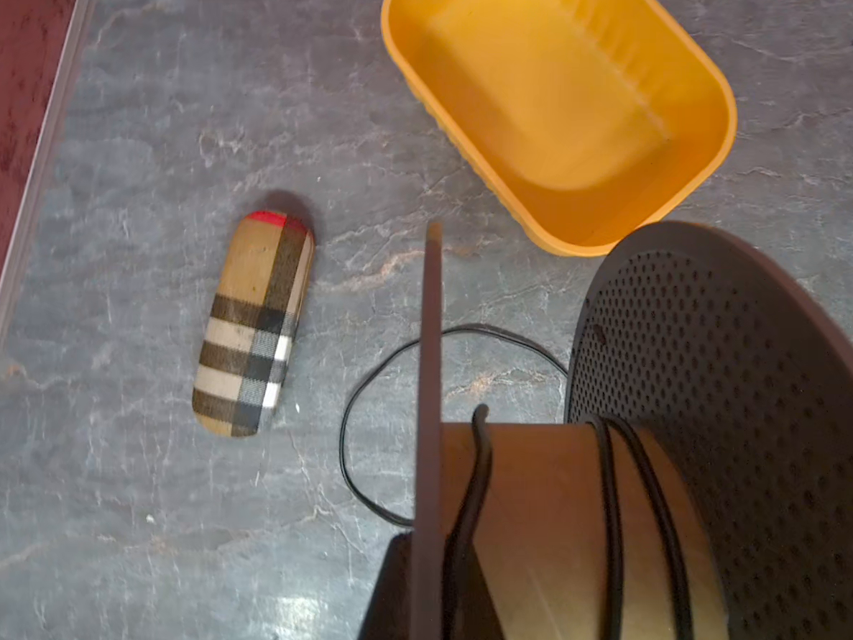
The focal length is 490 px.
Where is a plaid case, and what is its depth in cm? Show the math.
Position in the image: (249, 335)
Edge pixels: (210, 314), (293, 334)
Apparent span = sqrt((293 - 210)^2 + (334 - 314)^2) = 85 px
Actual span ≈ 6.1 cm
Distance from the camera = focal length * actual span / apparent span = 490 * 6.1 / 85 = 35.2 cm
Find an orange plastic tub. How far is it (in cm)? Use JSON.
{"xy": [570, 86], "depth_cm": 39.8}
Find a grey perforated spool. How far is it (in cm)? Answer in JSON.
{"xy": [708, 353], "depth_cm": 10.7}
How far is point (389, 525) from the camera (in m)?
0.365
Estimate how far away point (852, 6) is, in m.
0.397
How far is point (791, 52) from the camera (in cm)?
39.5
